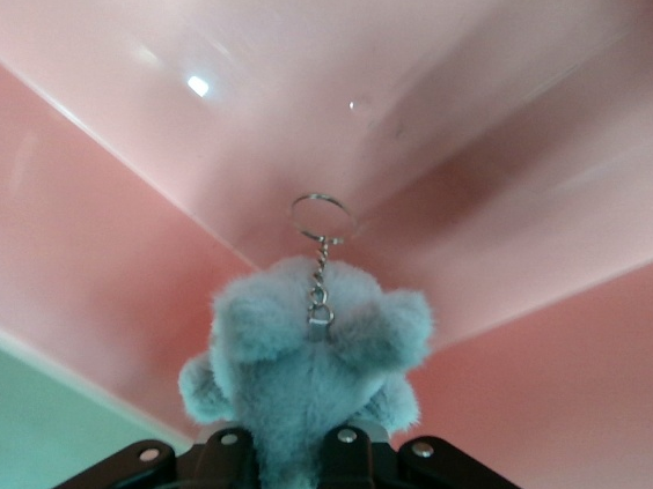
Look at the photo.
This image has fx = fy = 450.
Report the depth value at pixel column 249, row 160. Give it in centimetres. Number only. 21.0
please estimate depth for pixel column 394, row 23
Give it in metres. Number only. 0.163
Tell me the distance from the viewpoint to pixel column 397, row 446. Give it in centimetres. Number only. 23.2
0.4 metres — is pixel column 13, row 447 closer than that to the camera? Yes.
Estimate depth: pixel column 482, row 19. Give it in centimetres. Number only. 15.7
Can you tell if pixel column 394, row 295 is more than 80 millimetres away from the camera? Yes.
